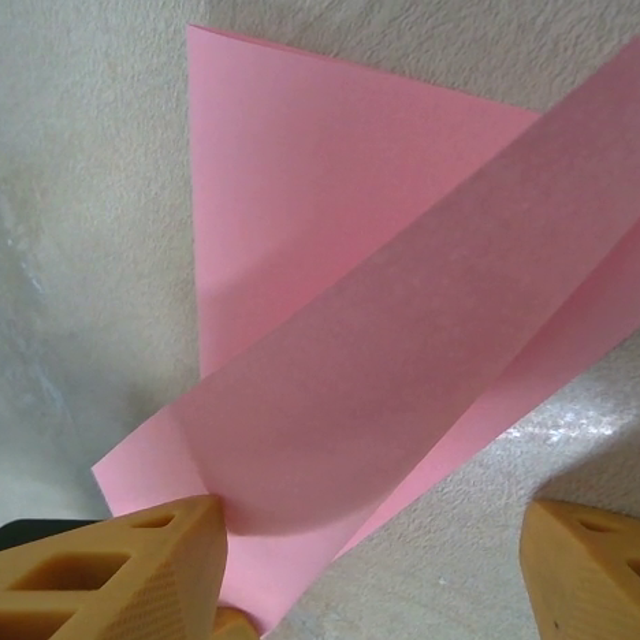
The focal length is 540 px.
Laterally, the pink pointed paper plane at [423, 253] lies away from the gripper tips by 0.6 cm to the right.
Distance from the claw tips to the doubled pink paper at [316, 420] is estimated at 2.2 cm.
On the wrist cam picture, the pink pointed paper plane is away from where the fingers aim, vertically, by 4.9 cm up.
